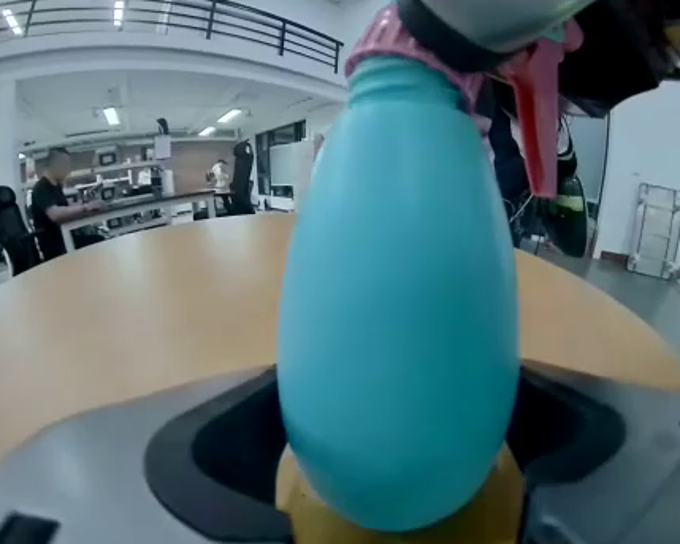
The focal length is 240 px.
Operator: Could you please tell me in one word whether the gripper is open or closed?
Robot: Open
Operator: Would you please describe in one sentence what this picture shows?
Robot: A teal spray bottle with a pink top is seen up close in front of a gripper, with a round wooden-topped table and a workspace where a person sits at a desk in the background.
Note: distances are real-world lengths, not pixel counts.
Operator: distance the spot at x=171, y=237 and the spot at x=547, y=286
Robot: ~68.4 cm
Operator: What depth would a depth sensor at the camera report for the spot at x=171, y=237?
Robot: ~49.5 cm
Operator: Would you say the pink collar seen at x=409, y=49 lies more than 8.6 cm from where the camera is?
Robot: No
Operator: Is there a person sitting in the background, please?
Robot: Yes, on the left.
